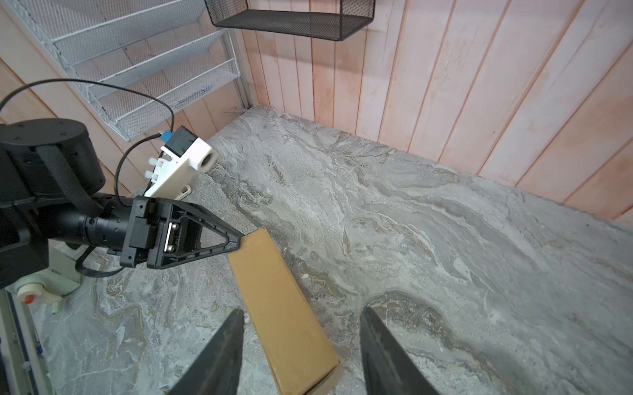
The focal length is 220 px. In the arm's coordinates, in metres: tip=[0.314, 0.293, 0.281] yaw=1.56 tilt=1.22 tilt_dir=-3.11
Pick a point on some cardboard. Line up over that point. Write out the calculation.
Cardboard: at (302, 357)
Where the gripper would land: (320, 364)
Error right in the picture: about -0.015 m
Error up in the picture: about 0.005 m
Picture right, in the arm's axes = (cos(yaw), sin(yaw)) = (cos(1.56), sin(1.56)) = (0.011, 1.000)
Picture up, in the arm's axes = (-sin(yaw), cos(yaw)) = (-1.000, 0.011)
Move = error right * picture right + error up * picture up = -0.015 * (0.011, 1.000) + 0.005 * (-1.000, 0.011) = (-0.005, -0.015) m
Target = tip + move = (0.314, 0.293) + (-0.005, -0.015) = (0.309, 0.278) m
Length of the move = sqrt((-0.005)^2 + (-0.015)^2) = 0.016 m
Lined up to begin with (within 0.02 m)? 0.016 < 0.02, so yes
